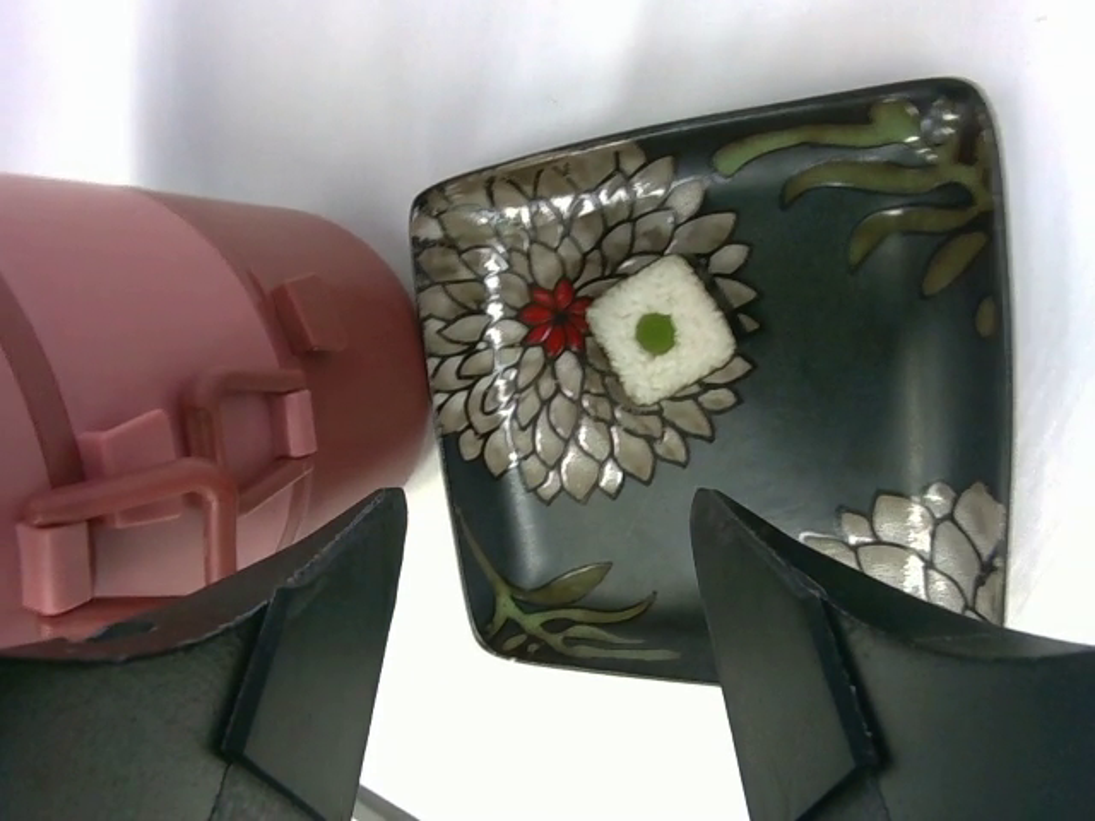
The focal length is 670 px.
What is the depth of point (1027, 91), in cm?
19.5
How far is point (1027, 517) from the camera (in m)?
0.217
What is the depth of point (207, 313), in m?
0.182
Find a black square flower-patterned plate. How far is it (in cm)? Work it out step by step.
Pixel: (834, 221)
Edge pixels: (441, 440), (1007, 349)
Apparent size = √((1007 − 441)² + (440 − 349)²) = 573 px
True size ≈ 19.3 cm
Depth = focal length × true size / apparent size = 670 × 19.3 / 573 = 22.6 cm
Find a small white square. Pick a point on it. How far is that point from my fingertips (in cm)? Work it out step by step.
Where the fingertips would meet: pixel (546, 505), depth ≈ 14.9 cm
Small white square: pixel (662, 298), depth ≈ 21.7 cm
Forward = object depth − fingertip depth = 21.7 − 14.9 = 6.8 cm
Right of the fingertips ≈ 3.7 cm
Down from the fingertips ≈ -5.8 cm
Straight-line distance = √(forward² + right² + down²) = √(6.8² + 3.7² + (-5.8)²) = 9.7 cm
